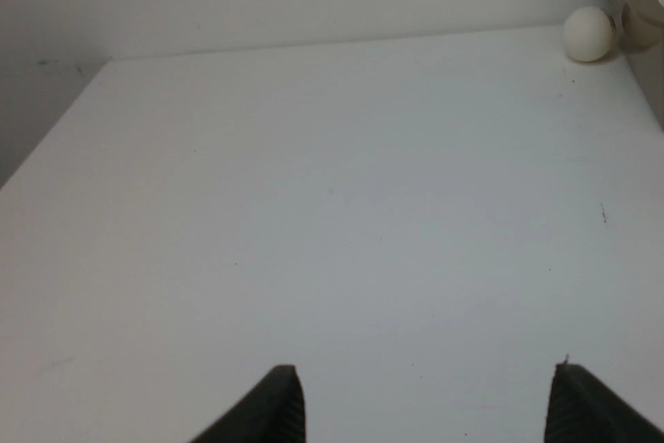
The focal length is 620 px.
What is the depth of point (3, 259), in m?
0.355
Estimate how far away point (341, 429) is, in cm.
25.8
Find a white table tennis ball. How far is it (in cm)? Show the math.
Location: (590, 26)
Opposite edges: (563, 34), (615, 34)
Size in pixels = 615 − 563 = 52 px
Physical size ≈ 3.7 cm
Depth = focal length × physical size / size in pixels = 620 × 3.7 / 52 = 44.1 cm
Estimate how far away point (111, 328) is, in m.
0.308
